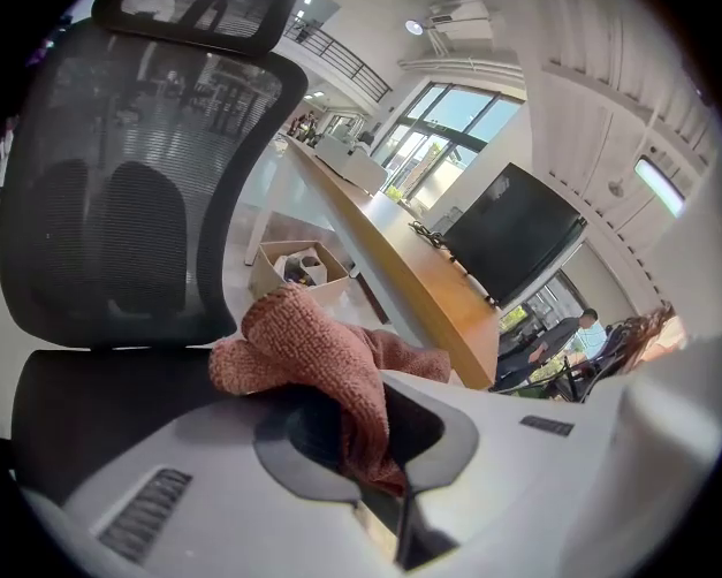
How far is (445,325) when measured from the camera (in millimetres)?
155

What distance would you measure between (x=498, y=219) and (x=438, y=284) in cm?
59.7

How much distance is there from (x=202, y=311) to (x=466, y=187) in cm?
391.6

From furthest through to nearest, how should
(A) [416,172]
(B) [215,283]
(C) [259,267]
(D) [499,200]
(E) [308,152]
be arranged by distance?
(A) [416,172] > (C) [259,267] > (D) [499,200] > (E) [308,152] > (B) [215,283]

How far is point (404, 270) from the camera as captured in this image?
7.40 inches

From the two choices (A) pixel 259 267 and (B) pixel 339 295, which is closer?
(A) pixel 259 267

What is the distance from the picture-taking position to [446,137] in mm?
3162

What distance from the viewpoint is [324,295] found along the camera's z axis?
0.939m

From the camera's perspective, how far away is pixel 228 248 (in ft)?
3.043

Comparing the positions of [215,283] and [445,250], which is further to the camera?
[445,250]

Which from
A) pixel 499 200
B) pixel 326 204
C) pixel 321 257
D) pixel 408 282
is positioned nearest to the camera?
pixel 408 282

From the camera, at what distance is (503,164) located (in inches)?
88.10

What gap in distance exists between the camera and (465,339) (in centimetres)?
14.7

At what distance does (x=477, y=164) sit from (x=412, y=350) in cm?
411.2

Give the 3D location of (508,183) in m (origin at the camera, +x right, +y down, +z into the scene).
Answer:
(0.587, -0.416, 0.505)

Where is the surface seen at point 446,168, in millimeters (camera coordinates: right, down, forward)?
(1948, -2734, 3263)

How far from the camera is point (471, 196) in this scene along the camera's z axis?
268.6 centimetres

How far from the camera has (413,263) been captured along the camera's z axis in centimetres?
21.6

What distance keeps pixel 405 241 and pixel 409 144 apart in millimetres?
5341

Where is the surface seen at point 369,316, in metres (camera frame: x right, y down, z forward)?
(0.065, 0.219, 1.393)

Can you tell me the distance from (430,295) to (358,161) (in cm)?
40.2

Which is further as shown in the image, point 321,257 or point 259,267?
point 321,257

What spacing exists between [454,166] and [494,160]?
96.3 centimetres
